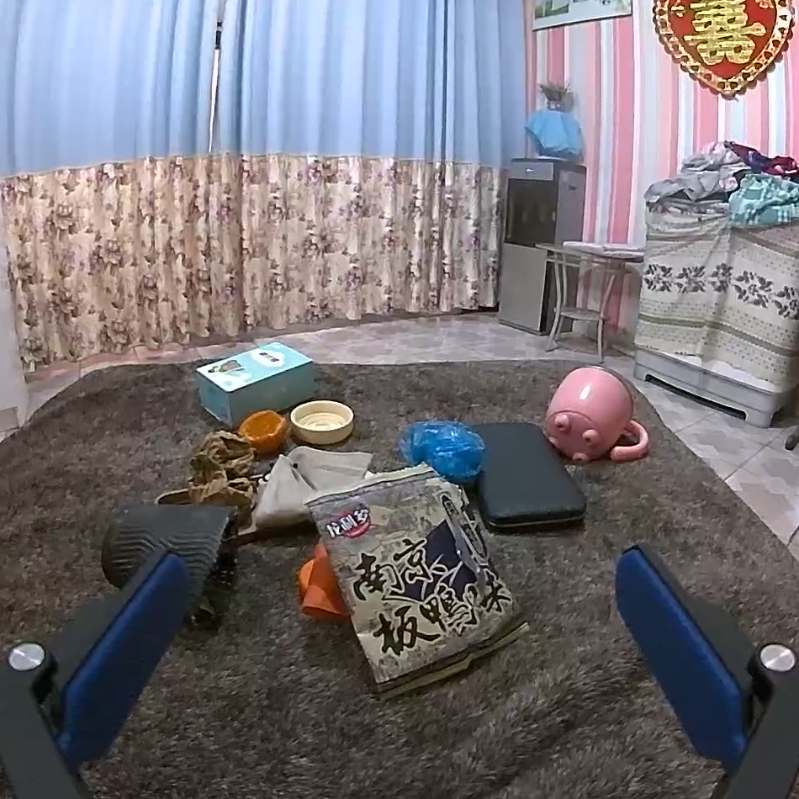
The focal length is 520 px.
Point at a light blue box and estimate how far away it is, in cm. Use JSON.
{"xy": [264, 378], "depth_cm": 51.8}
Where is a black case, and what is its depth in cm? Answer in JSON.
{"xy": [526, 488], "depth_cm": 39.8}
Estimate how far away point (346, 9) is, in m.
2.18
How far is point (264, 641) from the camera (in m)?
0.26
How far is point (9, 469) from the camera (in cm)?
39.4
